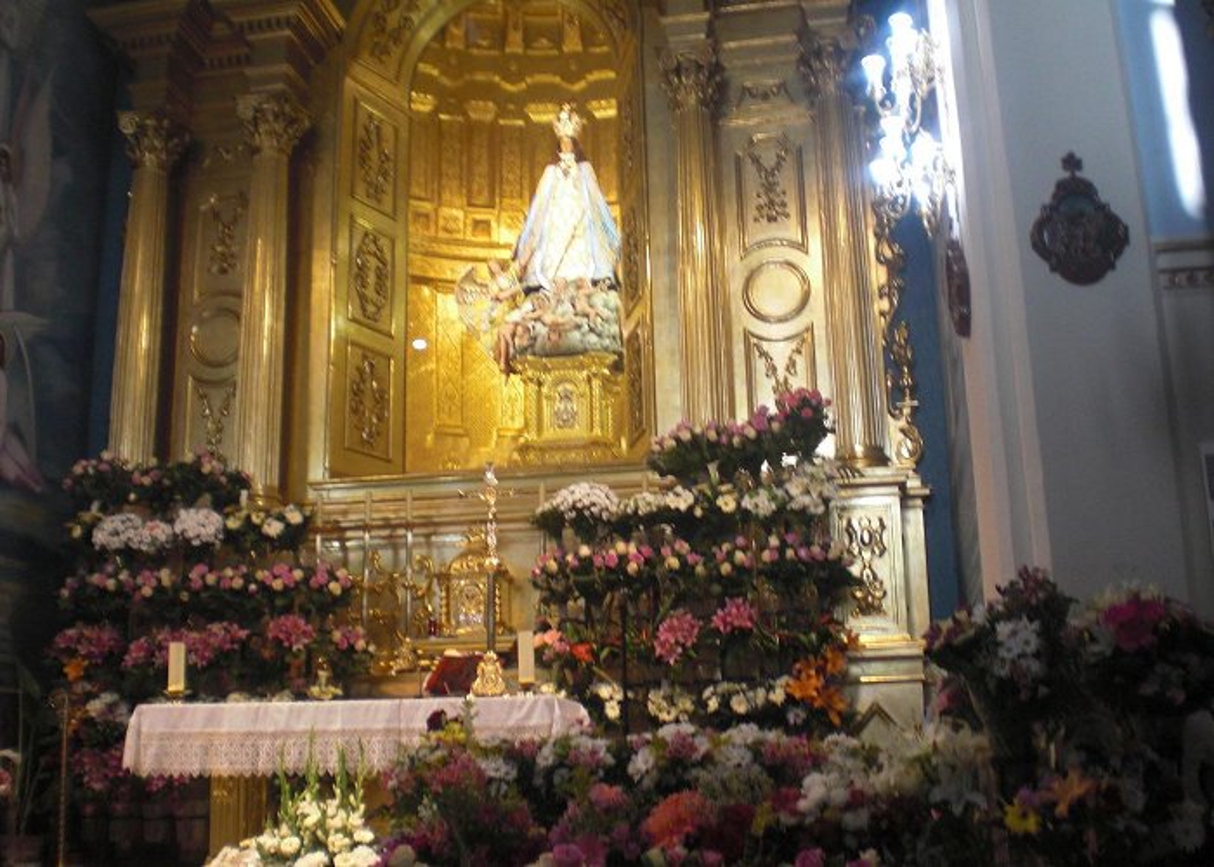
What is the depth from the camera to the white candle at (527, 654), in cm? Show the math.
Edge pixels: (525, 629), (527, 685)
True span across the line of sight ≈ 26.7 cm
Span in the image = √((527 − 525)² + (685 − 629)²) = 56 px
Focal length ≈ 1390 px
Depth = focal length × true span ÷ span in the image = 1390 × 26.7 ÷ 56 = 662.7 cm
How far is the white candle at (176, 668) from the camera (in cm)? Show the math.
Edge pixels: (177, 640), (176, 697)
True span across the line of sight ≈ 28.6 cm
Span in the image = √((177 − 176)² + (697 − 640)²) = 57 px
Depth = focal length × true span ÷ span in the image = 1390 × 28.6 ÷ 57 = 697.4 cm
